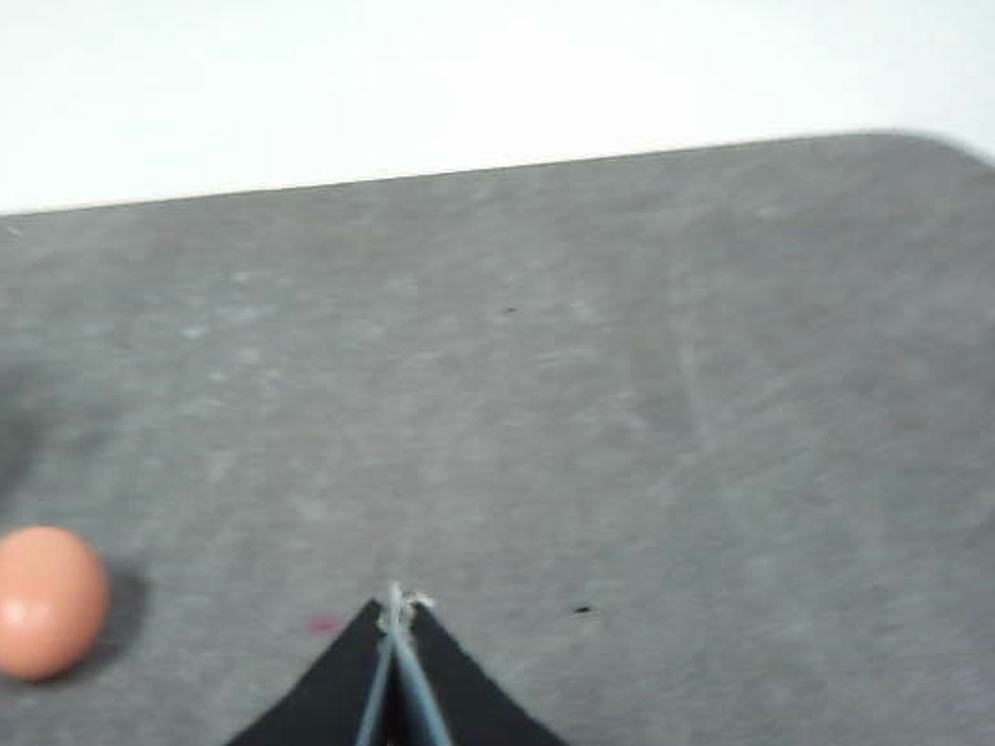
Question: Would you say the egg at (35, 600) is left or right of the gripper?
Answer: left

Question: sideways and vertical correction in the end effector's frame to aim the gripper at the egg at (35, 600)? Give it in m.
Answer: 0.116 to the left, then 0.070 down

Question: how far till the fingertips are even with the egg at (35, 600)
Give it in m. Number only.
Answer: 0.122

